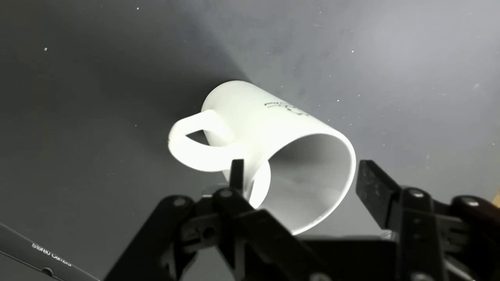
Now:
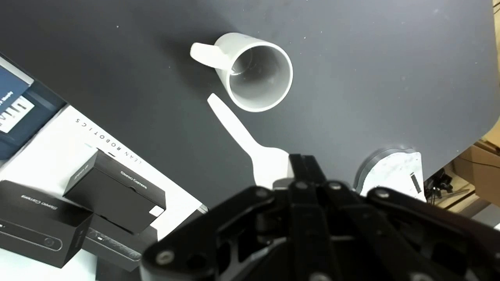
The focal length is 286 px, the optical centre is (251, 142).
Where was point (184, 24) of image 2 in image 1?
[169, 62]
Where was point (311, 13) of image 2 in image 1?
[352, 71]
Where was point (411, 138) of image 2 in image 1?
hidden
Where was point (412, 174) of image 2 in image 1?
hidden
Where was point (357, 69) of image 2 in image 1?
[385, 145]
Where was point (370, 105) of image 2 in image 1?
hidden
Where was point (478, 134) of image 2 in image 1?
hidden
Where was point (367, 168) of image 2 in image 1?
hidden
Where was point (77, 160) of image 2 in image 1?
out of view
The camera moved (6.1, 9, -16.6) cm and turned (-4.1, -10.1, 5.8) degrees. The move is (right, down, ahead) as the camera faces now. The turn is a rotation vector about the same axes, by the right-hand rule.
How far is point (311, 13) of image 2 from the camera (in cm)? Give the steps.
Same point in image 1: (352, 71)
Lens distortion: small
With the camera's turn undone = (352, 71) rotated by (4.1, 10.1, -5.8) degrees = (406, 28)
Disparity in x = 406 - 311 = 95 px
Pixels from centre = 406 - 251 = 155 px
Depth = (focal length * move right - pixels from centre * move ahead) / disparity = (286 * 6.1 - 155 * (-16.6)) / 95 = (1744.6 - (-2573)) / 95 = 4317.6 / 95 = 45.4 cm
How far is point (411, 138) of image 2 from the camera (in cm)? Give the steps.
Same point in image 1: hidden, so can't triangulate
Depth by eye ~ 68.5 cm
